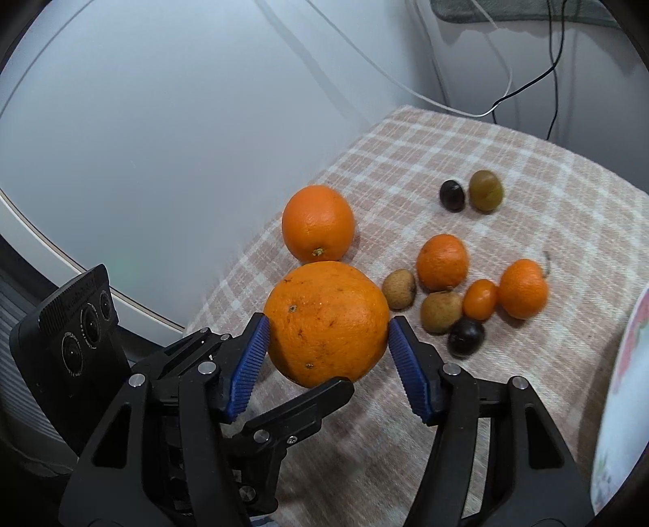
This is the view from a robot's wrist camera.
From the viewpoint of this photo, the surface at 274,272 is 10.0 inches away.
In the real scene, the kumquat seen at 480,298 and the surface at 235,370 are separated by 5.4 inches, point to point.
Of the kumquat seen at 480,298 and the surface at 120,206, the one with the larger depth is the surface at 120,206.
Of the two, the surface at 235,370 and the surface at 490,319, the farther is the surface at 490,319.
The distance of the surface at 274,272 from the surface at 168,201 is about 5.7 inches.
